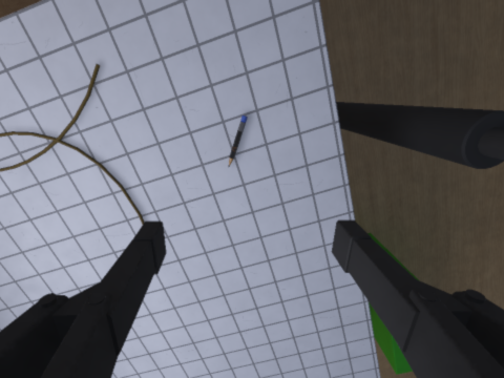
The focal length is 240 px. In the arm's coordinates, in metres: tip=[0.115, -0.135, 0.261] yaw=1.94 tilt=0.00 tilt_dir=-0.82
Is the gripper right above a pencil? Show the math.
Pencil: pixel (237, 139)
Going straight down, the gripper lands at: (237, 143)
Error right in the picture: about 0.002 m
Error up in the picture: about 0.007 m
Picture right, in the arm's axes = (cos(yaw), sin(yaw)) = (cos(1.94), sin(1.94)) = (-0.361, 0.933)
Picture up, in the arm's axes = (-sin(yaw), cos(yaw)) = (-0.933, -0.361)
Move = error right * picture right + error up * picture up = 0.002 * (-0.361, 0.933) + 0.007 * (-0.933, -0.361) = (-0.007, -0.001) m
Target = tip + move = (0.115, -0.135) + (-0.007, -0.001) = (0.108, -0.136) m
Length of the move = sqrt((-0.007)^2 + (-0.001)^2) = 0.007 m
Lined up (within 0.02 m)? 0.007 < 0.02, so yes
